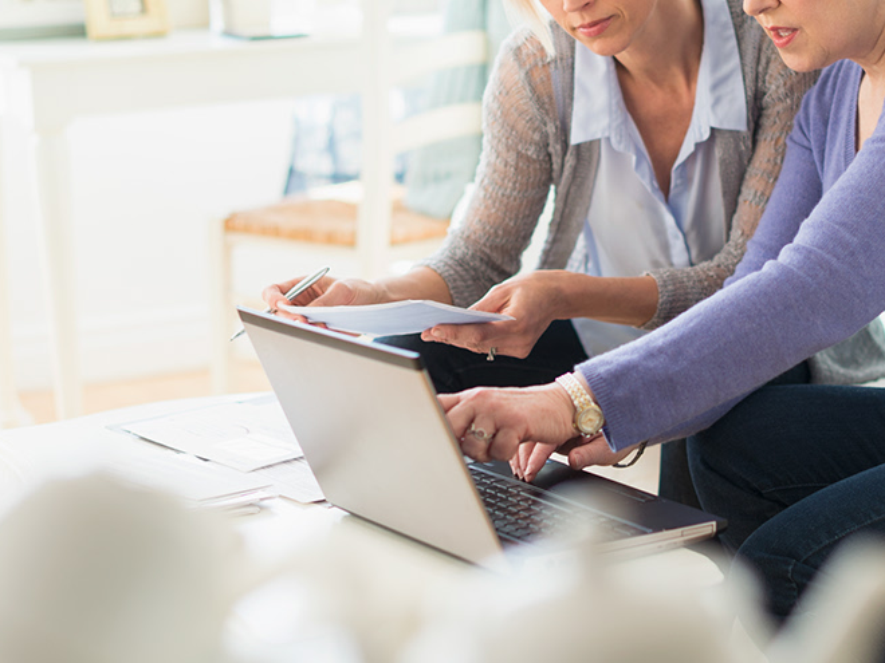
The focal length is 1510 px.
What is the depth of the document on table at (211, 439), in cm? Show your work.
Opposite edges: (125, 423), (317, 501)
Real size ≈ 20.1 cm
Size in the image = √((317 − 125)² + (501 − 423)²) = 207 px
Depth = focal length × real size / size in the image = 1510 × 20.1 / 207 = 146.6 cm
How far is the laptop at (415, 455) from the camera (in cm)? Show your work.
Opposite edges: (238, 309), (673, 546)
Real size ≈ 38.0 cm
Size in the image = √((673 − 238)² + (546 − 309)²) = 495 px
Depth = focal length × real size / size in the image = 1510 × 38.0 / 495 = 115.9 cm
